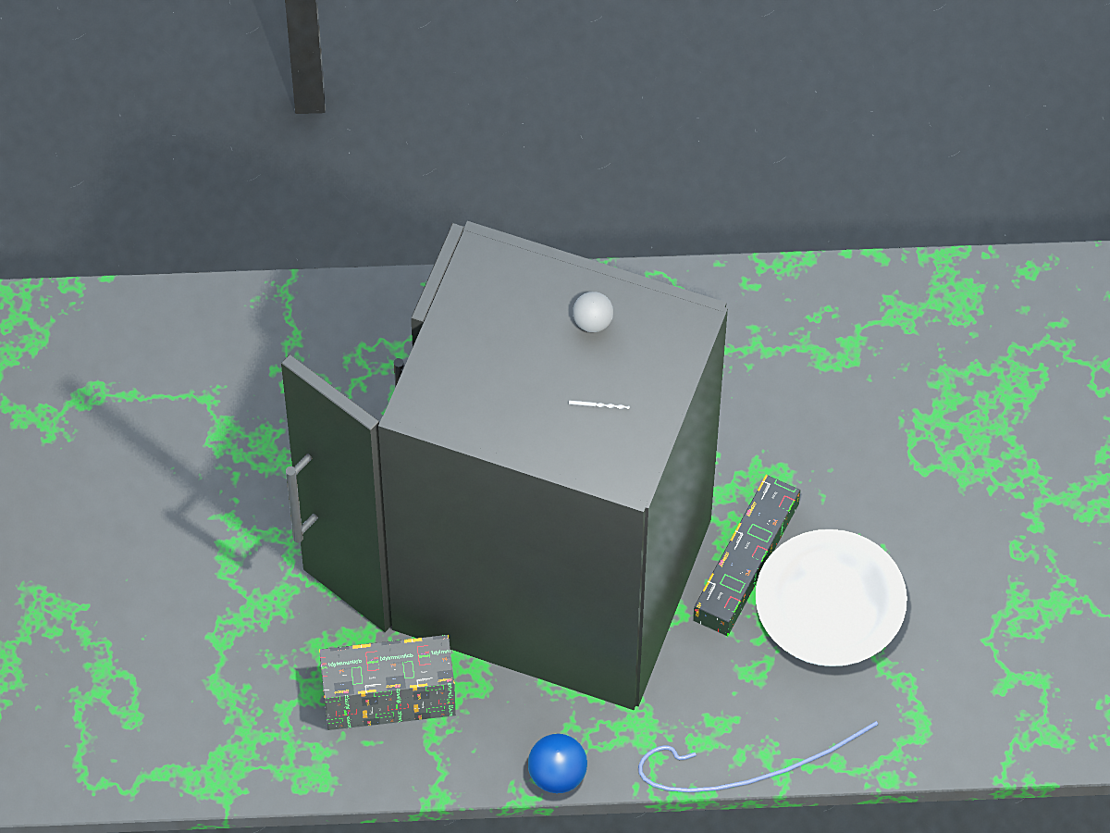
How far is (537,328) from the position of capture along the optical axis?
14.886 feet

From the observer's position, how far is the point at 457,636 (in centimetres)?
486.7

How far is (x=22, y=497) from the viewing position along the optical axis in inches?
196.70

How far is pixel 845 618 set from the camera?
4921mm

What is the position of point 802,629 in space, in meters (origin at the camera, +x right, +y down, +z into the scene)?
(0.283, 0.244, 4.914)

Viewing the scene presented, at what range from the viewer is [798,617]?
4.92 metres

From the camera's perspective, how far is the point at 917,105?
6.36 meters

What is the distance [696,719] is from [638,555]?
0.40 m

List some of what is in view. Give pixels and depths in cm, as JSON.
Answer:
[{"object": "ball", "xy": [557, 763], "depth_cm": 476.9}, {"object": "bowl", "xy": [831, 597], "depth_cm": 493.4}]

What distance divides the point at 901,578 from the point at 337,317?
2.463 feet

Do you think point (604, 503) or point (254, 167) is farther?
point (254, 167)

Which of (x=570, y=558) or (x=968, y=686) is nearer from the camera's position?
(x=570, y=558)

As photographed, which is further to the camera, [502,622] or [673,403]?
[502,622]

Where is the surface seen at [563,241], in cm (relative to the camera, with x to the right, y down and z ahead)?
(1.3, -25.5, 625.1)

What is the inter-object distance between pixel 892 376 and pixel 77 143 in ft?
5.59

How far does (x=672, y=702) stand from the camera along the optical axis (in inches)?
191.93

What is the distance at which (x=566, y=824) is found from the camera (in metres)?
5.82

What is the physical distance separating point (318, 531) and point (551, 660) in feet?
0.98
